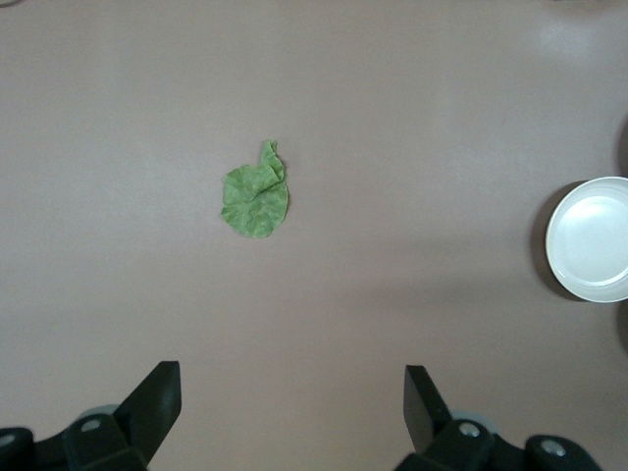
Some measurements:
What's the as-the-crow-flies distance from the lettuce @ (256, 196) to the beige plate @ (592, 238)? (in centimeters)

53.7 cm

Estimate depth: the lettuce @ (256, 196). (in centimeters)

59.1 cm

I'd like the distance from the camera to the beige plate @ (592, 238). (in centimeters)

60.2 cm

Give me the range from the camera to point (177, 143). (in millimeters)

588 mm

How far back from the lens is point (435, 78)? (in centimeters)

58.9 cm

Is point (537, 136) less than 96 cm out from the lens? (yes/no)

Yes

